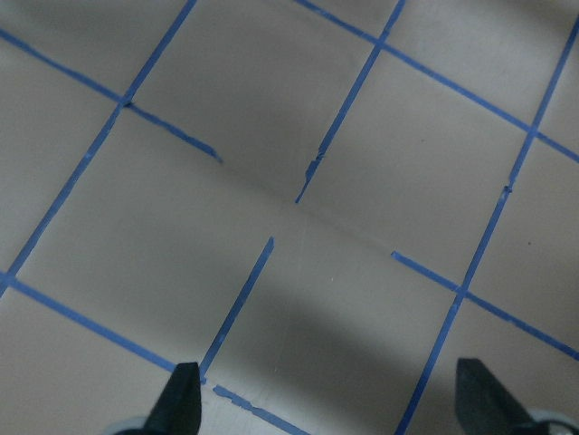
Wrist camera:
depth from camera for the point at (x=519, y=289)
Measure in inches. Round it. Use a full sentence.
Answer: Measured from the camera, the point at (x=519, y=289) is 21 inches away.
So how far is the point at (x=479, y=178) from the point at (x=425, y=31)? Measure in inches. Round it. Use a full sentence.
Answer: The distance from the point at (x=479, y=178) to the point at (x=425, y=31) is 8 inches.
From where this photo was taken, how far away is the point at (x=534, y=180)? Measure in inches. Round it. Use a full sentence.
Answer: Seen from the camera, the point at (x=534, y=180) lies at a depth of 22 inches.
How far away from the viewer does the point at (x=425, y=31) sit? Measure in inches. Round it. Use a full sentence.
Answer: The point at (x=425, y=31) has a depth from the camera of 22 inches.
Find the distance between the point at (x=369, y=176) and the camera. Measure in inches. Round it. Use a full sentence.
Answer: The z-distance from the camera to the point at (x=369, y=176) is 21 inches.
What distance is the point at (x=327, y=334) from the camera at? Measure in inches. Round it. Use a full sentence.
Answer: Relative to the camera, the point at (x=327, y=334) sits at a depth of 19 inches.
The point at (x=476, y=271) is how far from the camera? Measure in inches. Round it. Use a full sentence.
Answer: The distance between the lens and the point at (x=476, y=271) is 21 inches.
